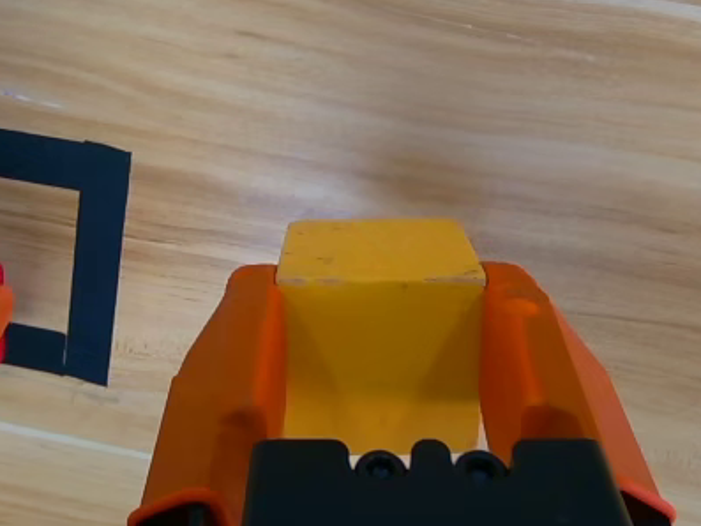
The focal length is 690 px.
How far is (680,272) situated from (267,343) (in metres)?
0.20

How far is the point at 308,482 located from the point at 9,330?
0.26 metres

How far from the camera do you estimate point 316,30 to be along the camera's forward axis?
0.845 ft

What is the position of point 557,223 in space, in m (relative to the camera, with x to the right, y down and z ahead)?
(0.079, -0.015, 0.266)

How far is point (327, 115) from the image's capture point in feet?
0.87

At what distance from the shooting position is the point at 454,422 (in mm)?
147

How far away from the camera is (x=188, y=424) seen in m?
0.10

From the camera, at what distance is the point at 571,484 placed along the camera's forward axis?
0.08m

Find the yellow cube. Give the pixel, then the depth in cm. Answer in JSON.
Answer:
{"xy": [378, 329], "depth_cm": 13.8}

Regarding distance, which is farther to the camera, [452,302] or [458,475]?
[452,302]

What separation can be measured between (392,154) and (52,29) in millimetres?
141

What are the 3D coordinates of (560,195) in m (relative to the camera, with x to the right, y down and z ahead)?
(0.080, -0.026, 0.263)

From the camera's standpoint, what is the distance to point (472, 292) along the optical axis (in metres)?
0.13

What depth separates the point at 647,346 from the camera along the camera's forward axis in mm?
274

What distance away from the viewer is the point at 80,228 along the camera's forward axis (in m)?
0.28

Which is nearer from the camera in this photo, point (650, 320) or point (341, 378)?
point (341, 378)

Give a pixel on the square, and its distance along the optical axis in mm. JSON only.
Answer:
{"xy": [99, 256], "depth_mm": 286}

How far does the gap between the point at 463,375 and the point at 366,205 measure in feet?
0.45

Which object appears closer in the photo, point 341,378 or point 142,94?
point 341,378
